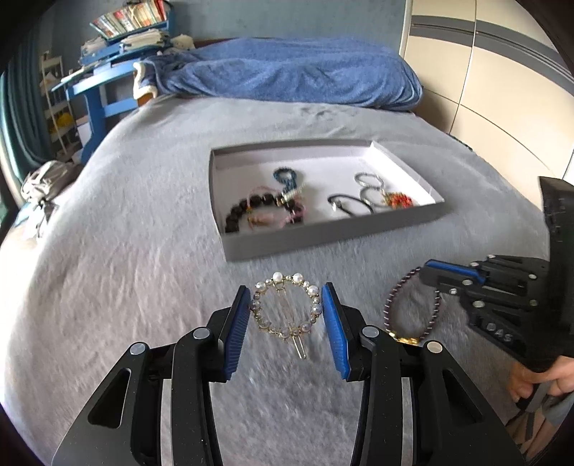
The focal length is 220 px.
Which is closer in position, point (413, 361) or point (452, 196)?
point (413, 361)

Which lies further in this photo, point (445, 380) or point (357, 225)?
point (357, 225)

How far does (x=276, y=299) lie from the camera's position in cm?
17.9

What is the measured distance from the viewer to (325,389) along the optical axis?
0.418 ft

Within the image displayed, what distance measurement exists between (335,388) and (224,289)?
0.12 m

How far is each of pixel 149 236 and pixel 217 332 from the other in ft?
0.63

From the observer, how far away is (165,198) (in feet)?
0.87

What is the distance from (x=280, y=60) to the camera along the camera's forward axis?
83.2 centimetres

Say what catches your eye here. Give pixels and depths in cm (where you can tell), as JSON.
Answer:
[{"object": "blue desk", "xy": [94, 106]}, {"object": "grey tray", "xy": [323, 229], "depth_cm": 20.5}, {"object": "blue blanket", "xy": [294, 72], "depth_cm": 77.3}, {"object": "bracelet", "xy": [412, 308]}, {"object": "cream wall", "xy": [502, 90]}, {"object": "round pearl hair clip", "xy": [285, 308], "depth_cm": 17.3}]

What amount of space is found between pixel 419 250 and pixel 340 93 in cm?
89.1

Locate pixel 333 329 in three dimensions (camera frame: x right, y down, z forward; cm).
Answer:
(2.0, 4.0, 8.8)

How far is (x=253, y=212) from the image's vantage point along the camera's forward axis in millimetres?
251

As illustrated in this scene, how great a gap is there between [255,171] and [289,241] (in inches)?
6.43

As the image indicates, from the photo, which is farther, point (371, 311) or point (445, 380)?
point (371, 311)

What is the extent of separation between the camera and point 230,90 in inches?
30.44

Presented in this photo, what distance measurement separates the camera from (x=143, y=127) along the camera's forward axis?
45.1 cm

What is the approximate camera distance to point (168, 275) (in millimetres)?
185

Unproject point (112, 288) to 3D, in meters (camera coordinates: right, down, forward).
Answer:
(-0.173, 0.050, 0.163)
